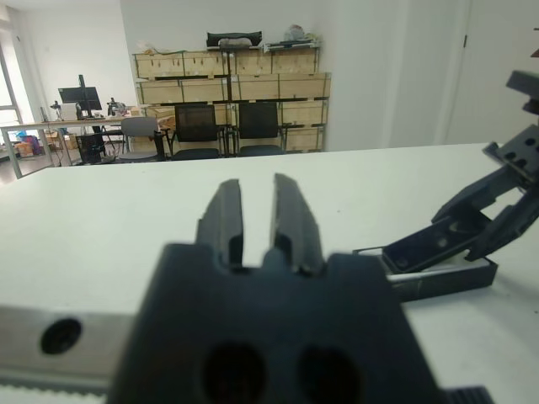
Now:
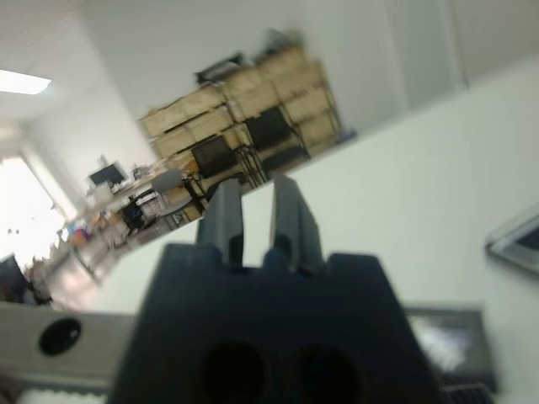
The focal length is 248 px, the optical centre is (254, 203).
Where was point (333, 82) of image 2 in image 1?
[332, 101]
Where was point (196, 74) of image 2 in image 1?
[208, 34]
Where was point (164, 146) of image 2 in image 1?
[150, 92]
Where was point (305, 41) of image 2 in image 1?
[322, 51]
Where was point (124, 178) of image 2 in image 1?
[96, 107]
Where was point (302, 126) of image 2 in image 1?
[290, 131]
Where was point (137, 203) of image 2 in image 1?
[101, 138]
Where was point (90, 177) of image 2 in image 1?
[60, 92]
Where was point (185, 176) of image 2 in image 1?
[159, 129]
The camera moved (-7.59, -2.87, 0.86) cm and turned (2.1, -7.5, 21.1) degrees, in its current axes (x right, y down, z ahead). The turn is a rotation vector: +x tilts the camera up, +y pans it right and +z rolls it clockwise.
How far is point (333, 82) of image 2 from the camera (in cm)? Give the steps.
Same point in image 1: (332, 101)
Lens distortion: small
Corrected for the turn = (332, 101) rotated by (-2.1, 7.5, -21.1) degrees = (325, 80)
Shift in x = 325 - 333 = -8 px, too small to triangulate
Estimated depth ~ 264.5 cm
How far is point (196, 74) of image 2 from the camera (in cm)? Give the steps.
Same point in image 1: (208, 34)
Lens distortion: small
Corrected for the turn = (208, 34) rotated by (-2.1, 7.5, -21.1) degrees = (188, 72)
Shift in x = 188 - 196 = -8 px, too small to triangulate
Estimated depth ~ 270.8 cm
